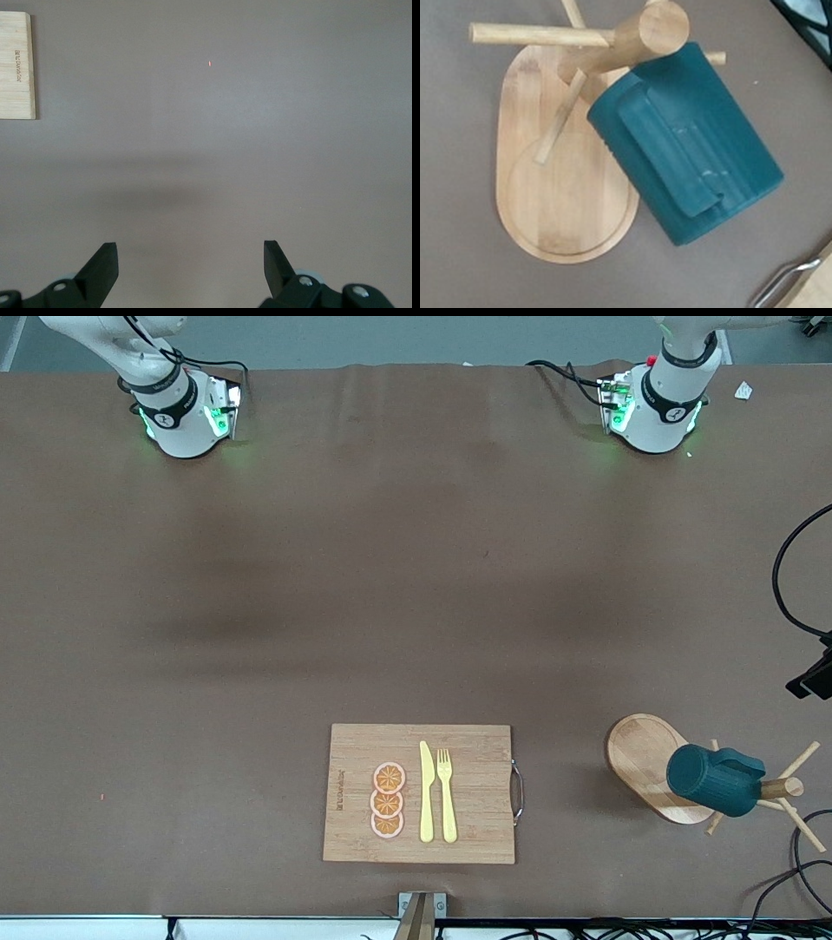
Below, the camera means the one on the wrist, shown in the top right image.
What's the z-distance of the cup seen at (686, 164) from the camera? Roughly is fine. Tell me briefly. I'd estimate 0.30 m.
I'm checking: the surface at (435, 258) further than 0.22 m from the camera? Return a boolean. true
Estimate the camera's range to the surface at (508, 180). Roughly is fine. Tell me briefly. Maybe 0.53 m.
